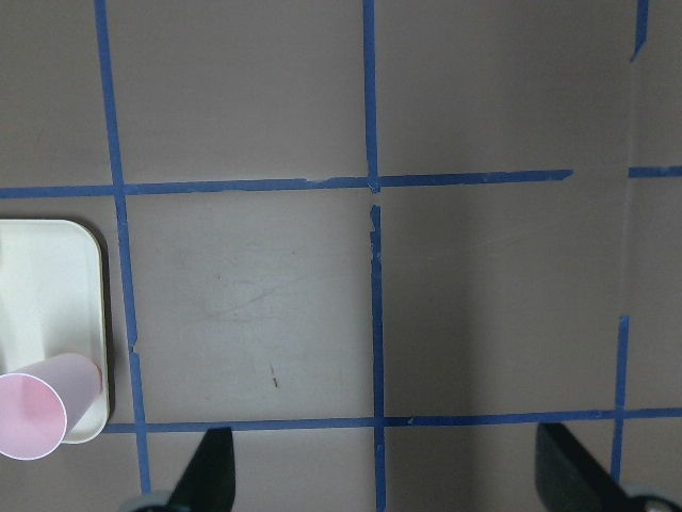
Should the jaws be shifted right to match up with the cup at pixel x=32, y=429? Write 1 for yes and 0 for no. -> 0
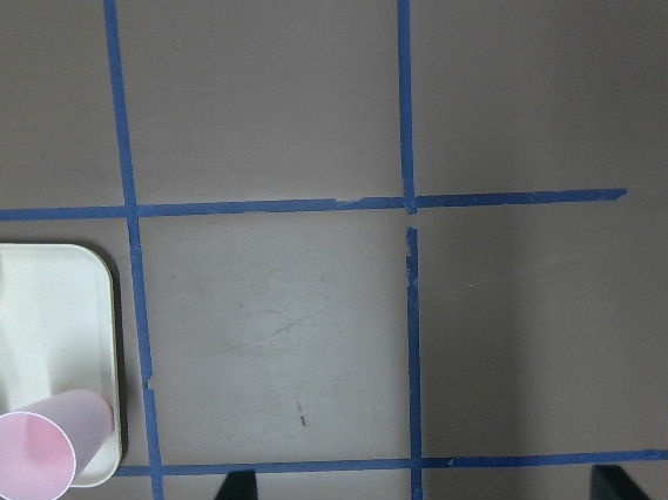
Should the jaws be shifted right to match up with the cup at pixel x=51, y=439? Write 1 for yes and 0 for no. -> 0
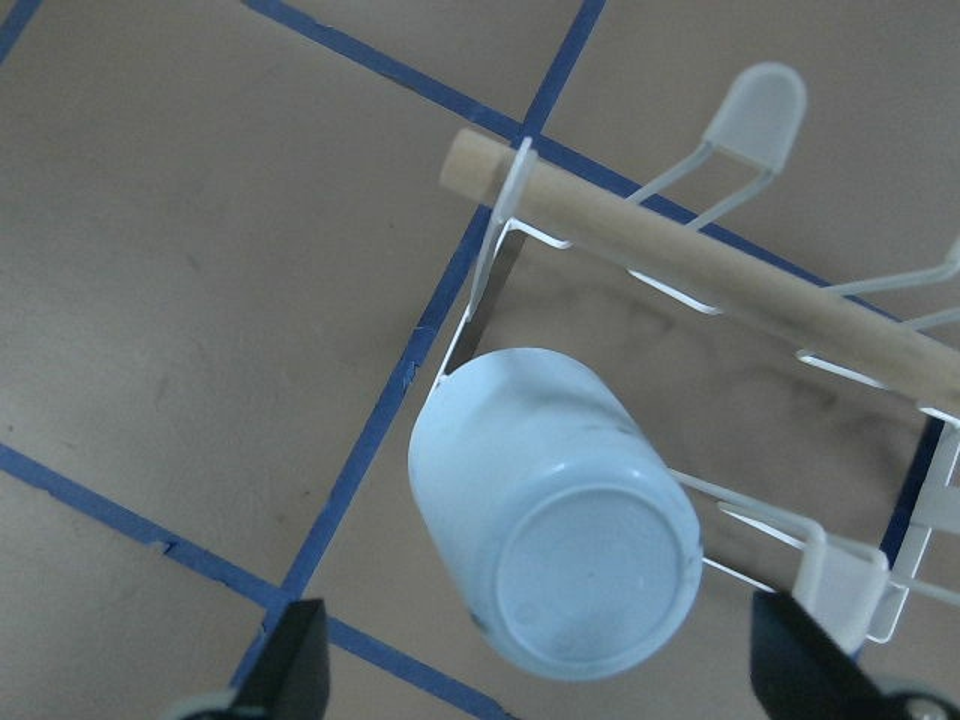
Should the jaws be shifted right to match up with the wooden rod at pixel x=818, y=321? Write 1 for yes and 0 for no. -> 1
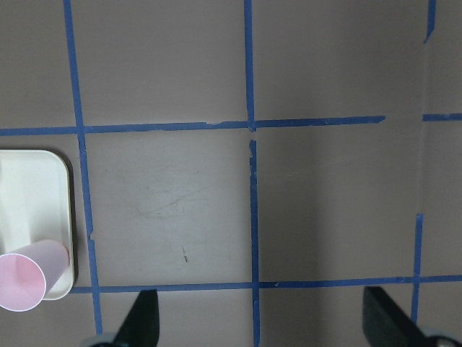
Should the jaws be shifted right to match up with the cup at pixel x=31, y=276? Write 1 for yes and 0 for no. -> 0
